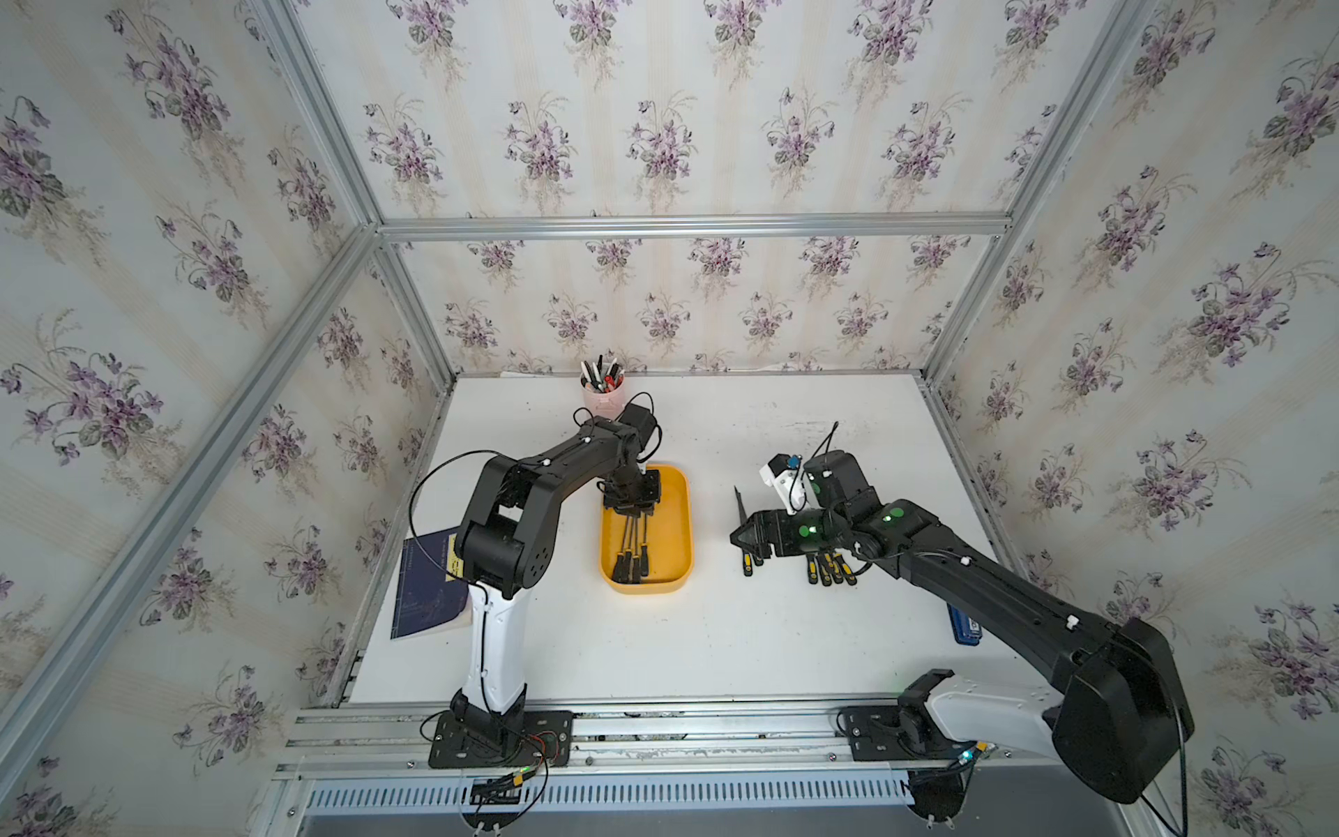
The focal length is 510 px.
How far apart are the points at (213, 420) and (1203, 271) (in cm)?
127.2
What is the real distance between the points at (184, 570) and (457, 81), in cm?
77.6
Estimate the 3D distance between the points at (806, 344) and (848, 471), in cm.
64.2
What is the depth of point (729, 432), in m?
1.127
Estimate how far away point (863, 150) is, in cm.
89.3
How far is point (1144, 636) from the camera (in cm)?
42.3
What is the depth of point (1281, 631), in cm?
57.6
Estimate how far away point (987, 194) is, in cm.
95.0
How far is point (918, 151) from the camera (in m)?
0.894
